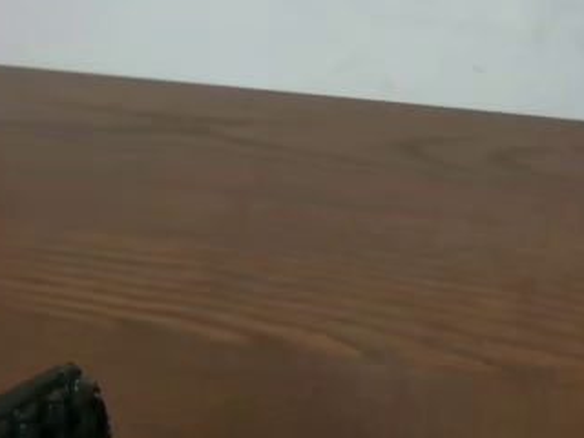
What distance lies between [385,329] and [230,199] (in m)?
0.17

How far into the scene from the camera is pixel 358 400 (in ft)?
0.97

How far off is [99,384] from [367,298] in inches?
5.91

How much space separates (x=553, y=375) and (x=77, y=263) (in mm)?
292

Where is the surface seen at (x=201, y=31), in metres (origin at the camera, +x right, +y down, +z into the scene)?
(-0.088, -0.189, 0.614)

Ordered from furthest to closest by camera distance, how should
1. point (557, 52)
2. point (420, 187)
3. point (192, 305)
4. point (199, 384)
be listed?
1. point (557, 52)
2. point (420, 187)
3. point (192, 305)
4. point (199, 384)

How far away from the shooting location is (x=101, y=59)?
65.8cm

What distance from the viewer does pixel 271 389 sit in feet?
1.01

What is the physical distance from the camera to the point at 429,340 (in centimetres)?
32.7

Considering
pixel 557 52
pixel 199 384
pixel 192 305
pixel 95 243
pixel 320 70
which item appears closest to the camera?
pixel 199 384

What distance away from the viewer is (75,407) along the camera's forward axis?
98 mm

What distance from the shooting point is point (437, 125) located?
0.55m

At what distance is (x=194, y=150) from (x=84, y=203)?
0.10 meters

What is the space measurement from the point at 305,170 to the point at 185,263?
0.458 ft

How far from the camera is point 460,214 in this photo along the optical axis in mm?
427

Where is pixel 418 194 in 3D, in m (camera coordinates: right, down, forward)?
(0.099, -0.019, 0.453)

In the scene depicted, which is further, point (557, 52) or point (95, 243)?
point (557, 52)

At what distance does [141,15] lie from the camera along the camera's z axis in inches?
24.44

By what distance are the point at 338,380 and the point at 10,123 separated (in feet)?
1.35

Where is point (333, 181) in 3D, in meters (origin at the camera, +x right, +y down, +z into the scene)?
(0.034, -0.030, 0.472)

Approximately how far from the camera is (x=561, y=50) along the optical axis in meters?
0.53

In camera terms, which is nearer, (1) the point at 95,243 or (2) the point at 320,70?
(1) the point at 95,243

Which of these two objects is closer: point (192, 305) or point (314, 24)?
point (192, 305)
